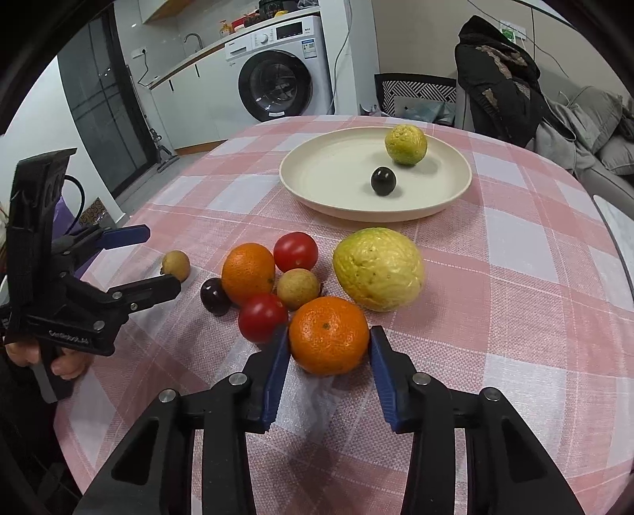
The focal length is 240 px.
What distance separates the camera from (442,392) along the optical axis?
66 mm

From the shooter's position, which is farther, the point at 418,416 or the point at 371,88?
the point at 371,88

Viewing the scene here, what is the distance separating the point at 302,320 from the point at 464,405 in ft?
0.249

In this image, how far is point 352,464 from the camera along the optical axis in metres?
0.088

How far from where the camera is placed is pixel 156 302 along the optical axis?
131 millimetres

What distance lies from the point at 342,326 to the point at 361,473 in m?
0.074

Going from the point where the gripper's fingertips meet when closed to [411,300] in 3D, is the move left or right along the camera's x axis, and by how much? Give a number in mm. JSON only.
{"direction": "right", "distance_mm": 42}

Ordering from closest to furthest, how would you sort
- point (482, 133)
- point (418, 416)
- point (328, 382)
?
point (418, 416) → point (328, 382) → point (482, 133)

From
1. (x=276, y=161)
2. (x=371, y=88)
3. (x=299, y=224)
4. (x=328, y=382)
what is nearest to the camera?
(x=328, y=382)

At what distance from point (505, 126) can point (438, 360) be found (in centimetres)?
84.3

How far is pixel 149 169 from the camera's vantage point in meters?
1.555

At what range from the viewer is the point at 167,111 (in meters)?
1.324

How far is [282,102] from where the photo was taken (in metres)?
1.072

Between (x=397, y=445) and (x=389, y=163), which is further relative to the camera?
(x=389, y=163)

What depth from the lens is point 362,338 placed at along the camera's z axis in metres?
0.102

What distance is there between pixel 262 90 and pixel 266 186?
1.239 meters

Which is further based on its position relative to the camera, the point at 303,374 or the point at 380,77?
the point at 380,77

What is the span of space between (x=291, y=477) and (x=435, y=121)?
1601mm

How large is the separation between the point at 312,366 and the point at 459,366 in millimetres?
79

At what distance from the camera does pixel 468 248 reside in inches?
6.24

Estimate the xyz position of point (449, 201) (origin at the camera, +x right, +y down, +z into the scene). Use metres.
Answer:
(0.089, -0.053, 0.157)

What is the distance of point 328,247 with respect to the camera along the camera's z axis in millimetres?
178

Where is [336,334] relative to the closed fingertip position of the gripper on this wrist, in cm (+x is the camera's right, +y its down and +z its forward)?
(0.2, -1.1, -3.0)

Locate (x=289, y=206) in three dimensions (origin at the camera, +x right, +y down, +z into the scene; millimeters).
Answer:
(-35, -61, 218)

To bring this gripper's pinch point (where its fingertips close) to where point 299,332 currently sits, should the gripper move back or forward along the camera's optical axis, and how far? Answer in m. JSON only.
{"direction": "back", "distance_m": 0.026}

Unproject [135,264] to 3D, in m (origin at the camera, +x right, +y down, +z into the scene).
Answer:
(-0.213, -0.009, 0.206)

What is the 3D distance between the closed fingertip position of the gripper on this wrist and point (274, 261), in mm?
58
